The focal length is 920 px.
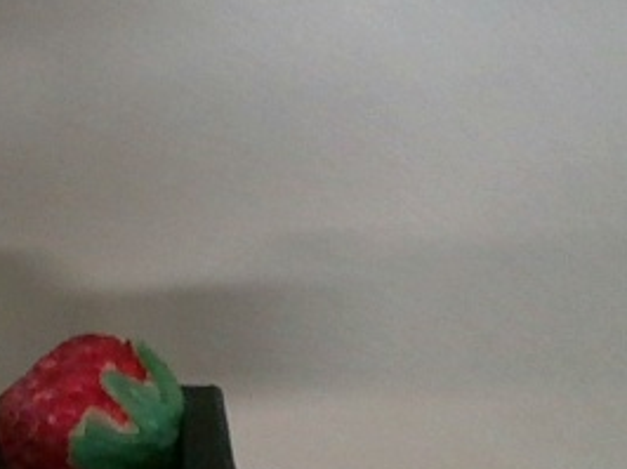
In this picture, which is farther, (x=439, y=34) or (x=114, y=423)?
(x=439, y=34)

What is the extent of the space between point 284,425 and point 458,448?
42mm

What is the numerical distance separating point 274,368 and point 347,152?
0.053 m

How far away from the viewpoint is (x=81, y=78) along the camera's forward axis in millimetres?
181

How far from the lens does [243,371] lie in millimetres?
213

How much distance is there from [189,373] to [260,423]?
0.021m

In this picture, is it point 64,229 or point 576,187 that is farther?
point 576,187

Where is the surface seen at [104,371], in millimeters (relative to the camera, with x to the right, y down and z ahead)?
(-33, 22, 144)

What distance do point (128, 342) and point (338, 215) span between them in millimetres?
66

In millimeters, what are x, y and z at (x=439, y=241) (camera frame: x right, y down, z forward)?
(27, 1, 211)

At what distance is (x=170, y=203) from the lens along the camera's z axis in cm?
19.5

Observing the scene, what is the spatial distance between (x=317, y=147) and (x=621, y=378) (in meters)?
0.093

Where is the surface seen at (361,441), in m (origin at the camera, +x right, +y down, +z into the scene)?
(0.010, 0.048, 0.226)

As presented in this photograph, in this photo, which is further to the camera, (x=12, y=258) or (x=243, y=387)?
(x=243, y=387)

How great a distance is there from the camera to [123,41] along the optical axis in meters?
0.180

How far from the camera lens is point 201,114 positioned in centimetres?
18.9

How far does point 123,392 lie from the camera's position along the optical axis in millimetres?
142

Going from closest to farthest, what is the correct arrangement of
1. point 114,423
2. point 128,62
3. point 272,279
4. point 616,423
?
point 114,423 < point 128,62 < point 272,279 < point 616,423

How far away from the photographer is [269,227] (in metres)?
0.201

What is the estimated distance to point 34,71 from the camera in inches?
7.01

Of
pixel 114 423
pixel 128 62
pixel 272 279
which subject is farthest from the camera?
pixel 272 279

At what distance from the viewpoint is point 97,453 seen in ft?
0.451

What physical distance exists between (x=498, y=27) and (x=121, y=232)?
0.297 ft
